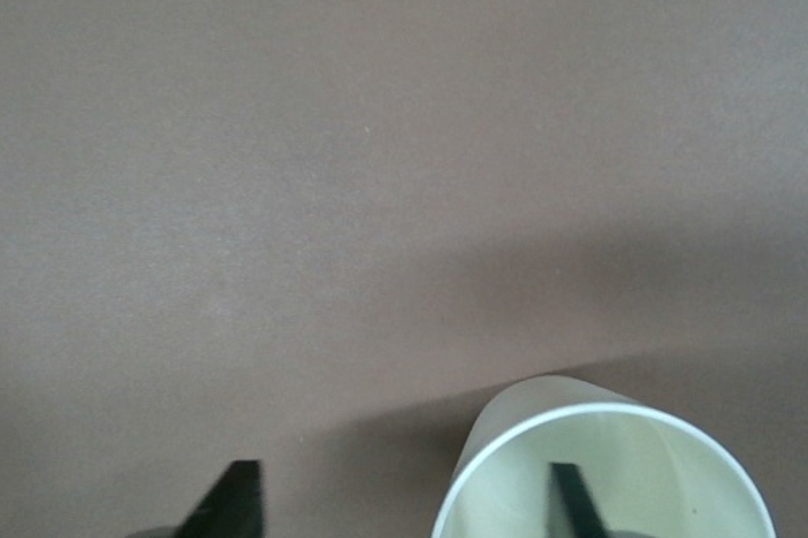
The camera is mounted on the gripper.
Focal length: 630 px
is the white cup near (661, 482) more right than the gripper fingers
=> yes
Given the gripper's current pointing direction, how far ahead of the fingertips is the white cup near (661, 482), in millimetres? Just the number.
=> 32
